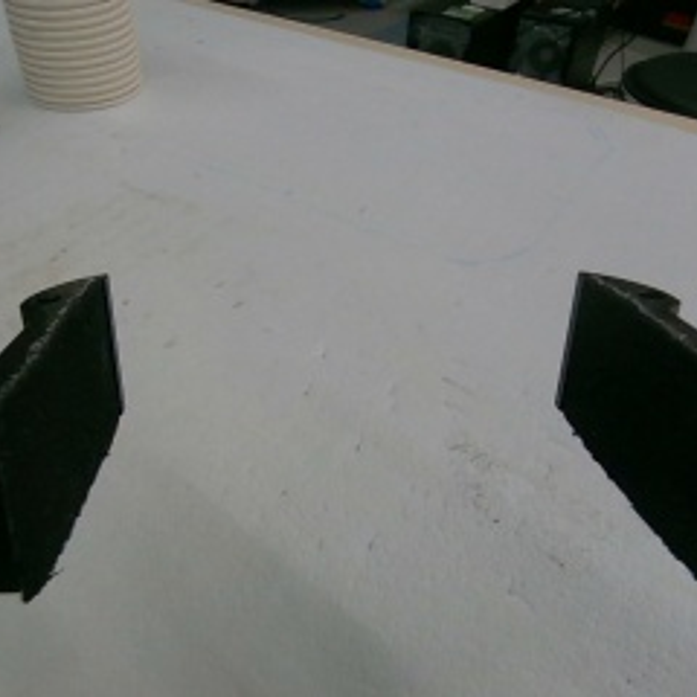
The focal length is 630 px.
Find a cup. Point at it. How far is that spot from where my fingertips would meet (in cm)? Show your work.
Where the fingertips would meet: at (340, 384), depth ≈ 11.2 cm
Cup: at (74, 36), depth ≈ 35.5 cm
Ahead = object depth - fingertip depth = 35.5 - 11.2 = 24.3 cm
Right of the fingertips ≈ -13.1 cm
Down from the fingertips ≈ -18.3 cm
Straight-line distance = √(ahead² + right² + down²) = √(24.3² + (-13.1)² + (-18.3)²) = 33.1 cm
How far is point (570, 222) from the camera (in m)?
0.289
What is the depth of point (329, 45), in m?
0.463
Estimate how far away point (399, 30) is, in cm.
260.4
